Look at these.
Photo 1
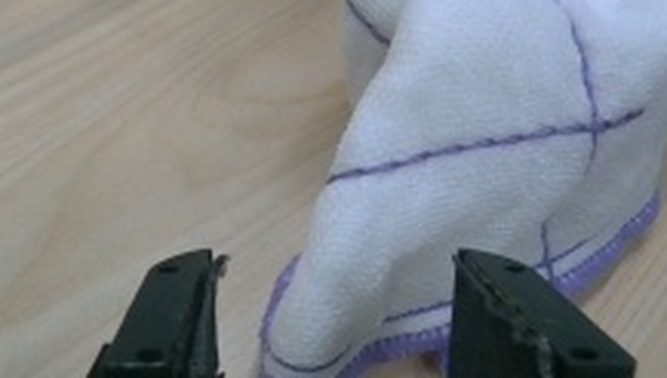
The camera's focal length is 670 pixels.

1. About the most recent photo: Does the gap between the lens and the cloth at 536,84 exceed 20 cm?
no
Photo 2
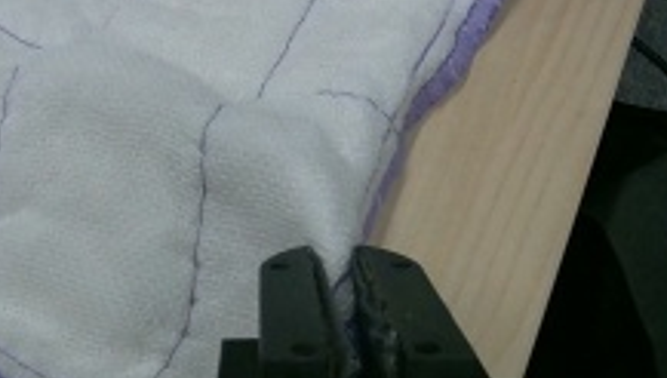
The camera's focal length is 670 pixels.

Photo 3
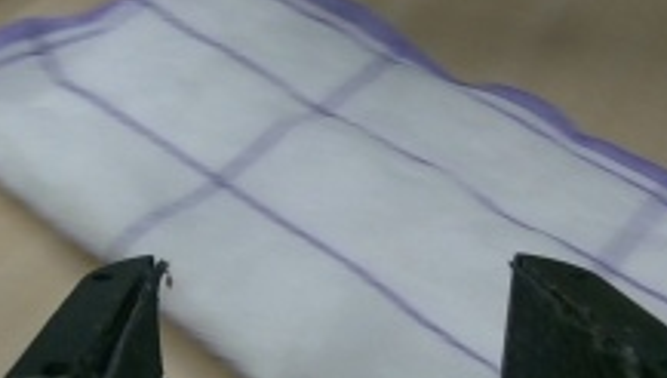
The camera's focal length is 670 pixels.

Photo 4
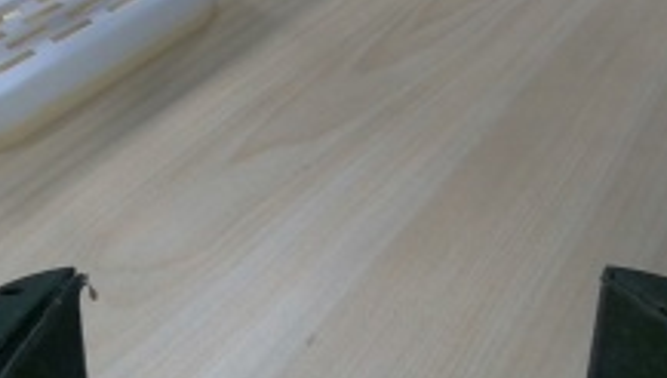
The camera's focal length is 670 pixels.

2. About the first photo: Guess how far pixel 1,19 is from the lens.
The depth is 19.3 cm.
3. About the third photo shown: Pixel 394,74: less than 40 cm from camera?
yes
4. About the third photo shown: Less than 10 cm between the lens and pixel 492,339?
no
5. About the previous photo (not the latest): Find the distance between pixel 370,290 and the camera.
Maybe 18.2 cm.
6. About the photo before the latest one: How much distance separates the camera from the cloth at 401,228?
It's 19.8 cm away.
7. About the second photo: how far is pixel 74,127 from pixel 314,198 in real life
Best guess: 4.9 cm.
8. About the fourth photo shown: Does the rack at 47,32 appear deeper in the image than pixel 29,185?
yes
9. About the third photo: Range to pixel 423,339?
Around 17.3 cm.
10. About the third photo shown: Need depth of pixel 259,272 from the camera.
About 18.2 cm from the camera.
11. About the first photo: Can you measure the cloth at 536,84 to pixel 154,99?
Approximately 10.1 cm.
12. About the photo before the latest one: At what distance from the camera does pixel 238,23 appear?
About 25.4 cm from the camera.
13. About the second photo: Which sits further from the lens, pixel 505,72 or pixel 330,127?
Pixel 505,72 is the farther one.
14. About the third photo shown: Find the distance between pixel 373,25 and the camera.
Pixel 373,25 sits about 26.5 cm away.
